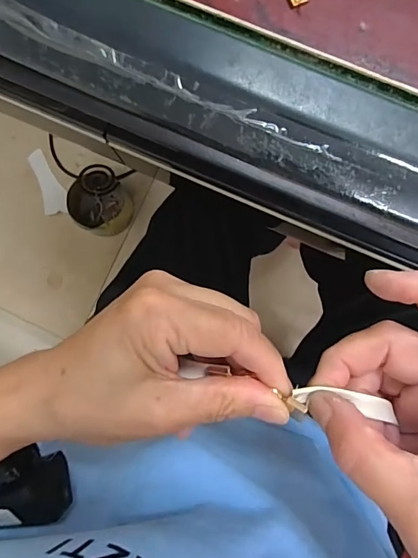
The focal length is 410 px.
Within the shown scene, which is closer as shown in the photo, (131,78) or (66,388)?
(66,388)

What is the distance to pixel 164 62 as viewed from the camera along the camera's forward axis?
24.6 cm

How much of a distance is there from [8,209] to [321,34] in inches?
38.37

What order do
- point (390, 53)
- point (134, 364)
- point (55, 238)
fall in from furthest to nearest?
point (55, 238)
point (390, 53)
point (134, 364)

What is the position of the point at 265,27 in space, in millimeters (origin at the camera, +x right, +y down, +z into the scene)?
(35, -157, 244)

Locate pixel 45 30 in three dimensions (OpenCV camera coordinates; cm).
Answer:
(-10.3, -15.7, 24.6)

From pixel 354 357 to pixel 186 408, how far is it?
0.082 metres

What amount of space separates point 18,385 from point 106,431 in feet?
0.160

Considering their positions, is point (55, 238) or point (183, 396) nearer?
point (183, 396)

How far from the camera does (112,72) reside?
247 mm

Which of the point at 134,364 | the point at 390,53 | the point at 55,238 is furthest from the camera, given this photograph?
the point at 55,238

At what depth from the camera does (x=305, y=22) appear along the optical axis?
0.795 feet

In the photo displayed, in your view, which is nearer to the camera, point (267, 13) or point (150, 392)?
point (150, 392)

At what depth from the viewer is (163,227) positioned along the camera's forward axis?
0.525 m

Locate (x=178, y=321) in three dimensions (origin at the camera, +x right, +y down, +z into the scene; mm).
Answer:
(-13, 17, 177)

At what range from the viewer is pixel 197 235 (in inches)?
20.26

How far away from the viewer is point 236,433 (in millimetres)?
319

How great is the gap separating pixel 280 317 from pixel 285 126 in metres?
0.768

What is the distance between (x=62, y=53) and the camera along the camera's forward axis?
24.7 cm

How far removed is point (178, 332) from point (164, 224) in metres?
0.362

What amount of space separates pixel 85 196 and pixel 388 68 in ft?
2.660

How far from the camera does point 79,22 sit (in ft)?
0.802

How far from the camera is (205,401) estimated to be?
0.623 feet
